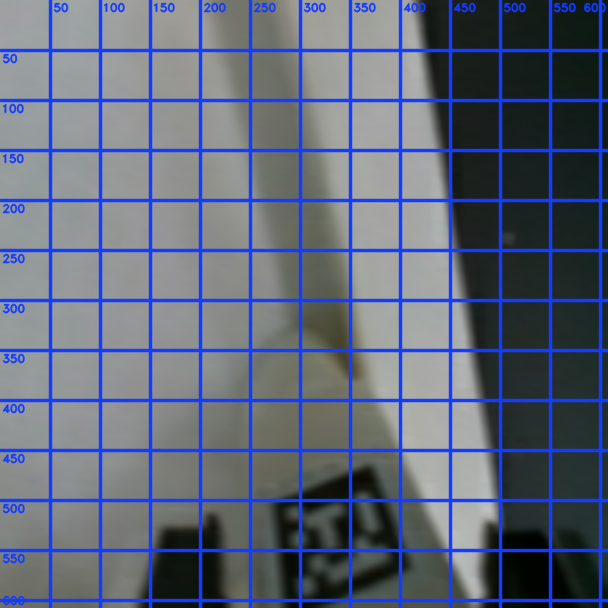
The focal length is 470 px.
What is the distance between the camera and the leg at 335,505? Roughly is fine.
approx. 85 mm
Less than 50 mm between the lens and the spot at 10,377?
no
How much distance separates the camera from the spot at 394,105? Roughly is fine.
approx. 106 mm
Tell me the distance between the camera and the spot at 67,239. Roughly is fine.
approx. 120 mm
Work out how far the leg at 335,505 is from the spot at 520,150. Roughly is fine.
approx. 97 mm
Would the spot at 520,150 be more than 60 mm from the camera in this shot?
yes
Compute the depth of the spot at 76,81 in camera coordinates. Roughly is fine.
approx. 116 mm
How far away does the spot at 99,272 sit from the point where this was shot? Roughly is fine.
approx. 122 mm
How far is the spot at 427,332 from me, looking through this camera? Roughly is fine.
approx. 116 mm
